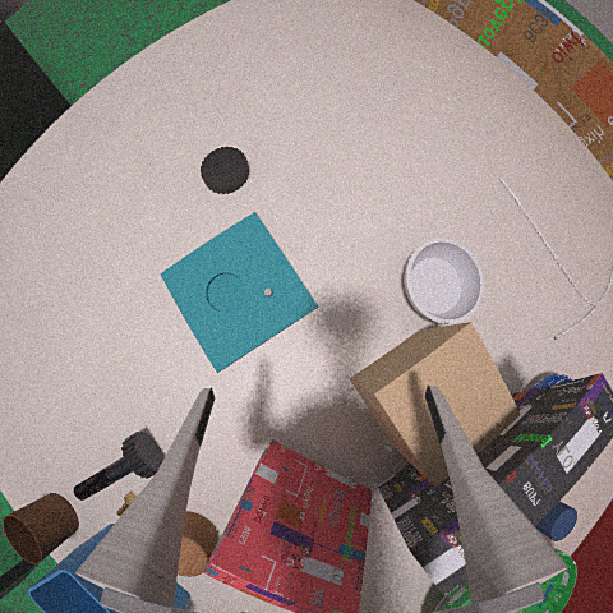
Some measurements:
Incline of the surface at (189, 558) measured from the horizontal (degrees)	0
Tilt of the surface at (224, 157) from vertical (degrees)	90
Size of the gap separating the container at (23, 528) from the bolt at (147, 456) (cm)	4.1
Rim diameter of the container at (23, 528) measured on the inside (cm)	5.0
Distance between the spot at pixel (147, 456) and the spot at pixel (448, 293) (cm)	28.8
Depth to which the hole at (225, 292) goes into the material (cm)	0.5
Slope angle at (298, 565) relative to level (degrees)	62
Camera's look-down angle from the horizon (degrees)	83
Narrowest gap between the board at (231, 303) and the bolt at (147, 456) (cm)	8.6
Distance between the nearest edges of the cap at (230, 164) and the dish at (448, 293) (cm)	15.8
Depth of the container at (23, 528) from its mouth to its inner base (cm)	6.7
